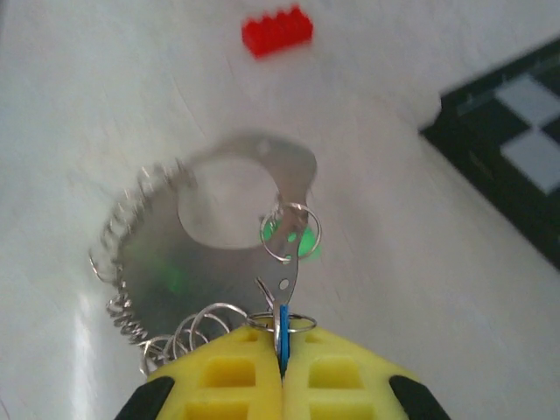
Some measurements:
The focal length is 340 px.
Measure the spot at x=317, y=65 to the spot at x=413, y=206, straight line. Use cm. A rough figure will do. Answer: 17
So how far away from us is the spot at x=356, y=308 in this picture? Use cm. A rough figure will do. Answer: 22
Which has the larger distance to the camera, the spot at x=133, y=310 or the spot at x=178, y=360? Answer: spot at x=133, y=310
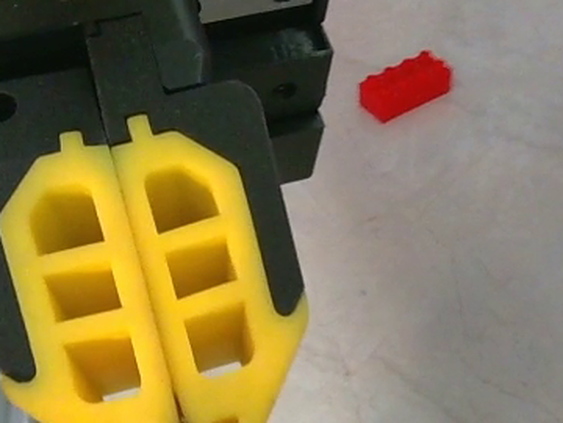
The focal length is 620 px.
Measure the spot at x=338, y=276 to the spot at x=108, y=370, straight line. Use cm. A rough figure will do. Answer: 28
So how far away from us is the spot at x=17, y=257 in this picture? Use cm. A rough figure will do. Answer: 9
Which has the larger distance to the camera, the spot at x=451, y=28 or the spot at x=338, y=276? Answer: spot at x=451, y=28
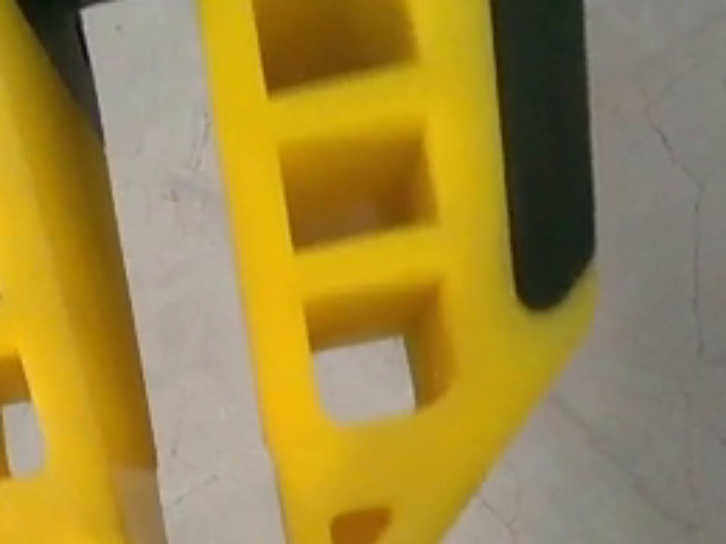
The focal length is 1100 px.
Measure the spot at x=152, y=318 to the spot at x=340, y=211, straight line. Use cm. A rough figure will do. Answer: 26
So how far away from us is the spot at x=208, y=469 in this picture? Use cm. A rough figure will do. Answer: 31
Which has the larger distance to the camera, the spot at x=152, y=318 or the spot at x=60, y=478? Answer: spot at x=152, y=318
